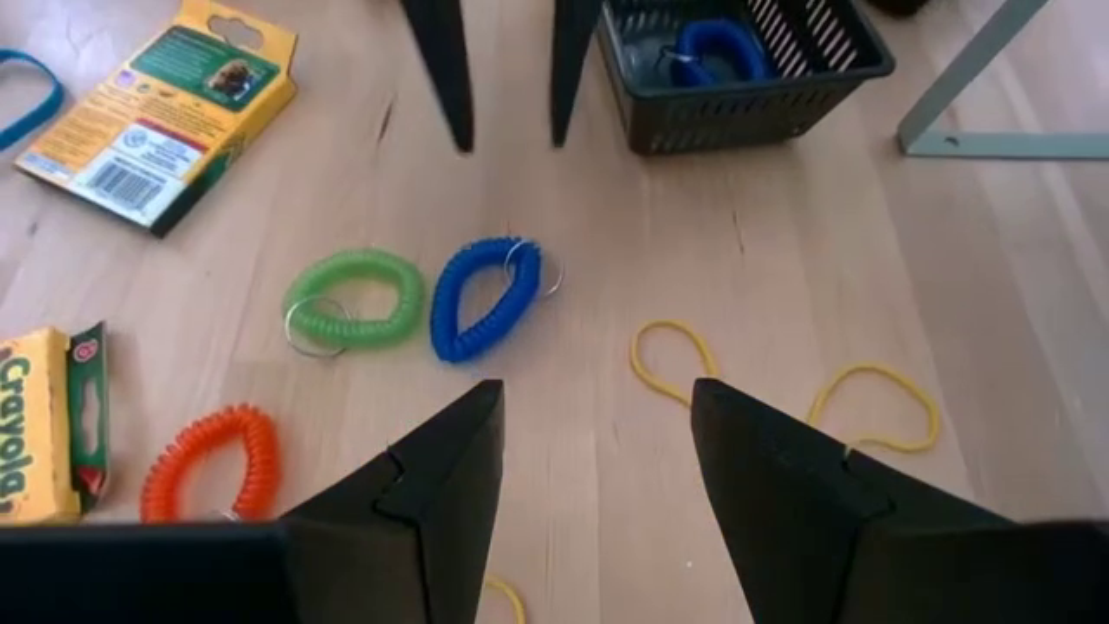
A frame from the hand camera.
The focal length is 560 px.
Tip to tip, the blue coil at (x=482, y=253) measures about 6 cm.
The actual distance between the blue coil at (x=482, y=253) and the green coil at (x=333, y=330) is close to 7 cm.
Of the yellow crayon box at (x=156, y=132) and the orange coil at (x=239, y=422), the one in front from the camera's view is the orange coil.
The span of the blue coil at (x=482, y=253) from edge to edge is 4 cm.
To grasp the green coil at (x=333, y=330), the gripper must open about 6 cm.
